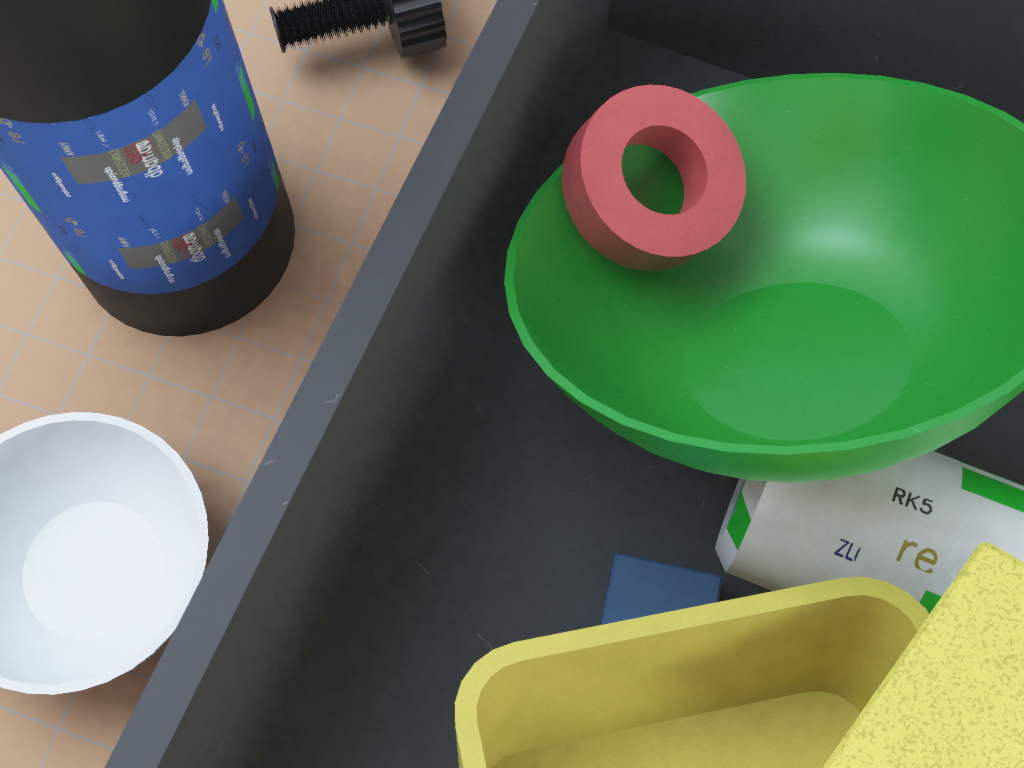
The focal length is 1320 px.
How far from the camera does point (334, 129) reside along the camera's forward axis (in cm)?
55.1

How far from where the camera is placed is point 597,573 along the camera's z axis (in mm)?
481

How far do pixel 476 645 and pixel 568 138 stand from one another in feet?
0.695

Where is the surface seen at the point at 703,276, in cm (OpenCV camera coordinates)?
(7.0, -3.9, 48.2)

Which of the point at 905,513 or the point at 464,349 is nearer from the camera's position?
the point at 905,513

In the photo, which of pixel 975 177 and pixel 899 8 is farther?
pixel 899 8

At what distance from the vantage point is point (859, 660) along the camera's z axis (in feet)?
1.385

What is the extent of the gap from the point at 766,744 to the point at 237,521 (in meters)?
0.192

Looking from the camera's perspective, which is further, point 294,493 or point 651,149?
point 651,149

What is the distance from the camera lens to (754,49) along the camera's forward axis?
0.538m

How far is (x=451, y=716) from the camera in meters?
0.463

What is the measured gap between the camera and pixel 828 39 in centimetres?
51.4

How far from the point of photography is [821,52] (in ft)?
1.715

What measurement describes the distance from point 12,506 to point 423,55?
249mm

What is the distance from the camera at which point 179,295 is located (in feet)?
1.589

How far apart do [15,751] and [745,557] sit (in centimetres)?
26.3

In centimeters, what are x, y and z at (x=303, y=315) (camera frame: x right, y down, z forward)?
(-8.2, -2.7, 52.1)
